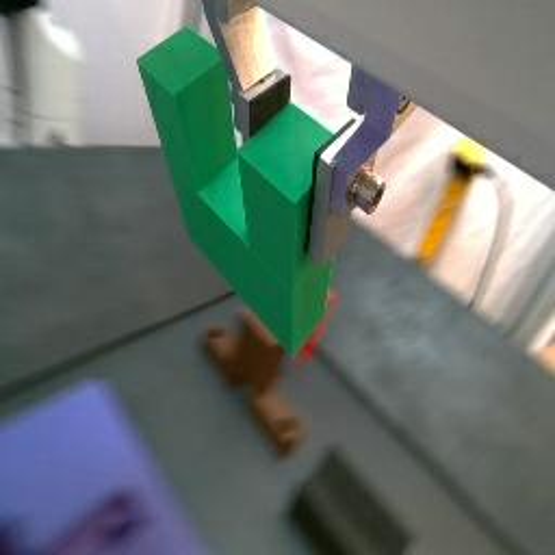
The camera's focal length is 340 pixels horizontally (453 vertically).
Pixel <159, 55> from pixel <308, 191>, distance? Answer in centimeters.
9.3
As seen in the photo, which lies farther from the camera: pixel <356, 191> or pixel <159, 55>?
pixel <159, 55>
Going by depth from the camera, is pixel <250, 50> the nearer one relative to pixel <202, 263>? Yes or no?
Yes
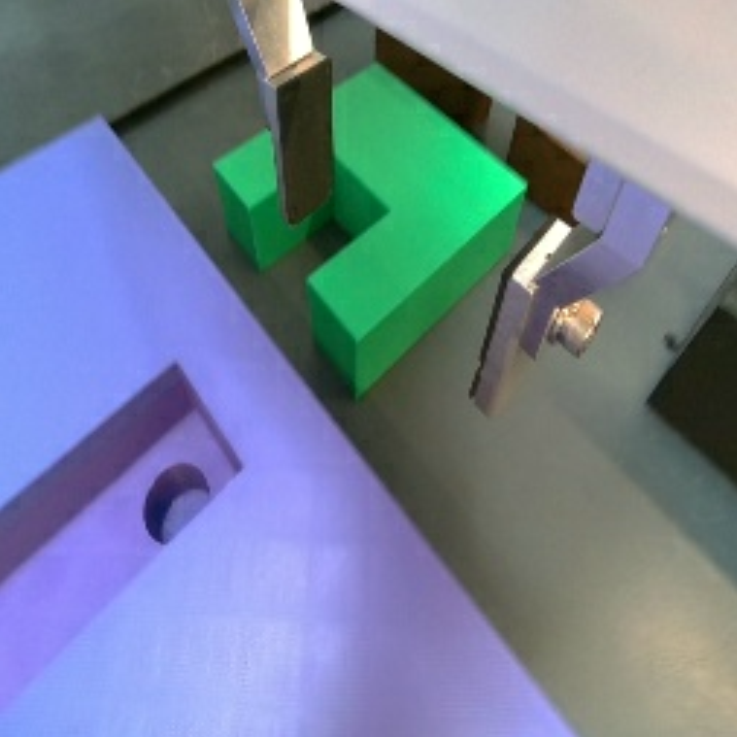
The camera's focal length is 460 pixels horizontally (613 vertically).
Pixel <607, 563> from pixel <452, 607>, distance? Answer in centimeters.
9.0
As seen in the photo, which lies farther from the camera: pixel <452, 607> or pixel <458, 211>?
pixel <458, 211>
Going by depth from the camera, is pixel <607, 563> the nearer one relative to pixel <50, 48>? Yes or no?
Yes
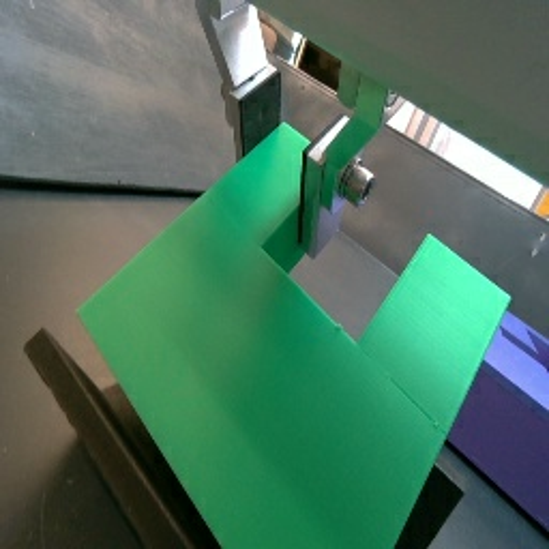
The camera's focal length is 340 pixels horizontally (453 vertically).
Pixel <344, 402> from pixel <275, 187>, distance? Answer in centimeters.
6.7
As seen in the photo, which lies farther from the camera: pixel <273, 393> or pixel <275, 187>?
pixel <275, 187>
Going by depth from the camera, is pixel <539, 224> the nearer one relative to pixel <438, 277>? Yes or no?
No
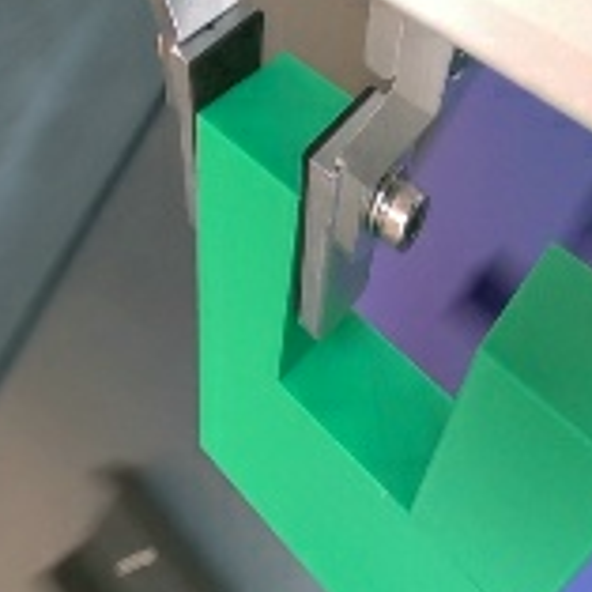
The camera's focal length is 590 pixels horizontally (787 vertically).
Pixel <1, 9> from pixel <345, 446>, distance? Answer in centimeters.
45.9
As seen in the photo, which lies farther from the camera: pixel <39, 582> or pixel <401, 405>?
pixel <39, 582>
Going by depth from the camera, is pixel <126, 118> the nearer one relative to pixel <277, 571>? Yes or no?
No
